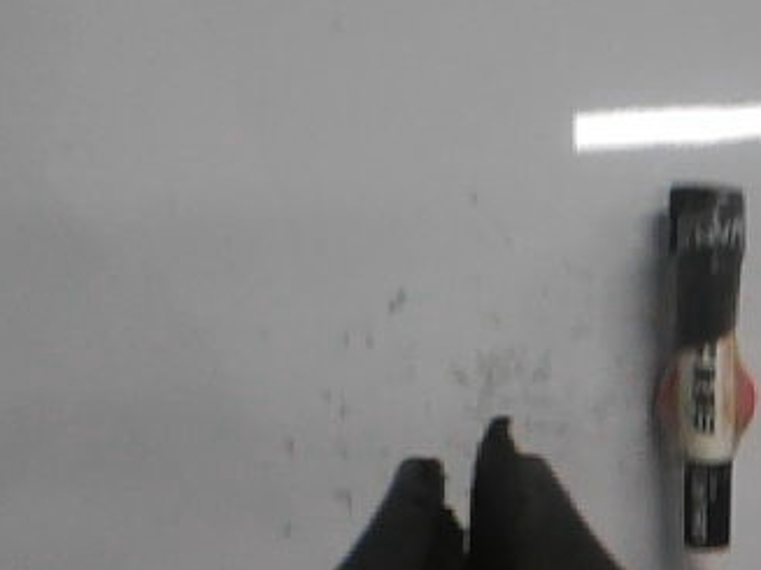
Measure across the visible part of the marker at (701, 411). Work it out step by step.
Real size: about 2.7 cm
Edge pixels: (659, 411), (752, 411)
Size in the image = 752 - 659 = 93 px
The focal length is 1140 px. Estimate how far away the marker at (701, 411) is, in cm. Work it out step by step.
Depth = focal length * real size / size in the image = 1140 * 2.7 / 93 = 33.1 cm
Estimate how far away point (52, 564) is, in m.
0.36
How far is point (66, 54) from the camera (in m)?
0.35
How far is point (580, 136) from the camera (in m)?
0.35
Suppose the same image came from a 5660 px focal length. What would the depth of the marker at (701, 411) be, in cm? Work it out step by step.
Depth = focal length * real size / size in the image = 5660 * 2.7 / 93 = 164.3 cm
